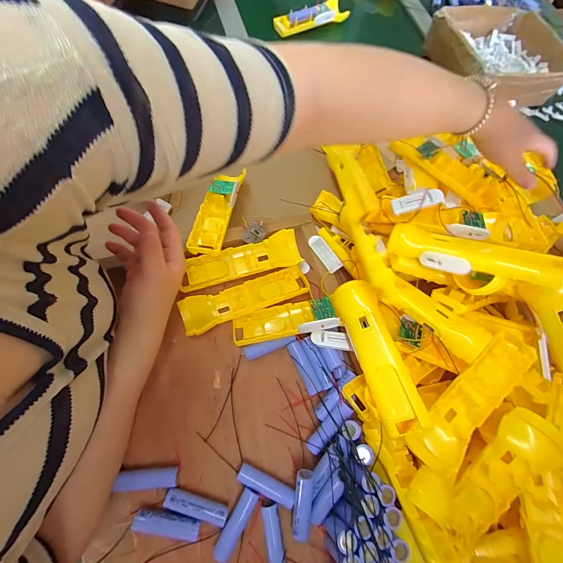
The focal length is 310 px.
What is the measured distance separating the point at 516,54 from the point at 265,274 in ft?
2.470

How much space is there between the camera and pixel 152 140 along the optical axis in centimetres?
18.1

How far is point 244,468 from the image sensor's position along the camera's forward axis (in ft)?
1.079

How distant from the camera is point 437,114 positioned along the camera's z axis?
310 mm

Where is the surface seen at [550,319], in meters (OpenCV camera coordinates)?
(0.292, 0.041, 0.331)

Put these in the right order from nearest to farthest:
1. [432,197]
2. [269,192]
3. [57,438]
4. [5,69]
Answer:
[5,69] → [57,438] → [432,197] → [269,192]

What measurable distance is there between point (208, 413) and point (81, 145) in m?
0.302

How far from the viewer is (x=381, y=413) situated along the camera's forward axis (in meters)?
0.287

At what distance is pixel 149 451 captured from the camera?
338 mm

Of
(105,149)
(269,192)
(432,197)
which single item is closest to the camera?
(105,149)

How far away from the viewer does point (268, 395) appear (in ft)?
1.205

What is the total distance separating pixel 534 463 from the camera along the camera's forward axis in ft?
0.945

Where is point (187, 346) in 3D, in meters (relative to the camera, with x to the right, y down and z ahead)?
(-0.117, 0.081, 0.380)

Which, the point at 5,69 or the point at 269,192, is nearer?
the point at 5,69

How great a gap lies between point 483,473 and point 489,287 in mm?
188

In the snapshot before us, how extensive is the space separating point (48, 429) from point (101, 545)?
201 millimetres

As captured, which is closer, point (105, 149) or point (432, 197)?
point (105, 149)

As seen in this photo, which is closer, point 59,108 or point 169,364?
point 59,108

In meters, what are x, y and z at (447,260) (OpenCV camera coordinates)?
(0.179, -0.023, 0.328)

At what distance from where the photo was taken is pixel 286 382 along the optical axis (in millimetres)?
374

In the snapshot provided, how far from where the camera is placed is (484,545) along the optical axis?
0.322 meters

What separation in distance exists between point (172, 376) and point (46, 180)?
0.274 meters

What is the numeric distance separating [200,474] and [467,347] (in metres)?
0.316
